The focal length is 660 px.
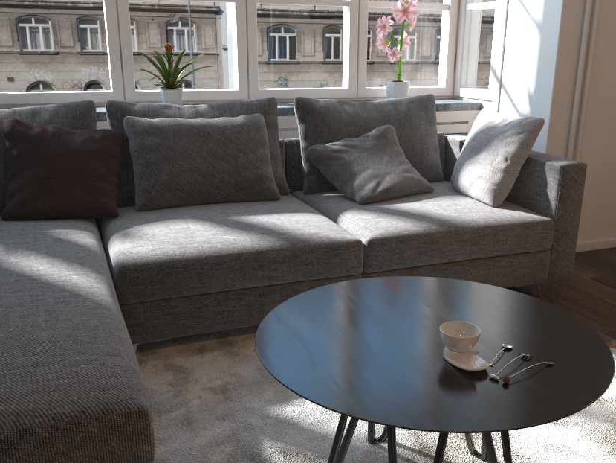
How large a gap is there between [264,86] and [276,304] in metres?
51.8

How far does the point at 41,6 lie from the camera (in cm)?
5350

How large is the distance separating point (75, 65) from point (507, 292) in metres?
57.9

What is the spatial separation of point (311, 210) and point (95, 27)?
56314mm

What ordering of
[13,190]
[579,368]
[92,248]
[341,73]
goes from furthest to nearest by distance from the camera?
[341,73] → [13,190] → [92,248] → [579,368]

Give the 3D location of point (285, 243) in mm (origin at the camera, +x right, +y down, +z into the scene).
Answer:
(-85, 48, 2543)

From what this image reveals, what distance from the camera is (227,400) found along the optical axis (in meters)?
2.19

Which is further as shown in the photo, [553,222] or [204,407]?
[553,222]

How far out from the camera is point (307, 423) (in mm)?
2042

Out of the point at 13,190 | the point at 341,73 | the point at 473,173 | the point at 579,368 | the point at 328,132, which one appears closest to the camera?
the point at 579,368

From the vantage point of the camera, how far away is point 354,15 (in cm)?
395

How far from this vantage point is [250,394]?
2.22 metres

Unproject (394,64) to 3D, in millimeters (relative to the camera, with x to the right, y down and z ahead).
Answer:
(6705, -12918, 51320)

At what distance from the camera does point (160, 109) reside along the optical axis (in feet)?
10.3

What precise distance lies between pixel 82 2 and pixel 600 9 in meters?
56.5

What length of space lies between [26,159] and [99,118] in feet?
1.95

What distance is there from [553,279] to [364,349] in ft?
6.02

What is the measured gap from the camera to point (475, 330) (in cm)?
147

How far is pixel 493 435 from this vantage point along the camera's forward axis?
1972 millimetres

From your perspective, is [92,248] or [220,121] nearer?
[92,248]

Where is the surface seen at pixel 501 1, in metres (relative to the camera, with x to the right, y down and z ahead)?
(1.11, -1.32, 3.78)

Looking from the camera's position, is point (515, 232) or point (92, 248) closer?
point (92, 248)

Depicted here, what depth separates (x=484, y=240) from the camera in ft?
9.24
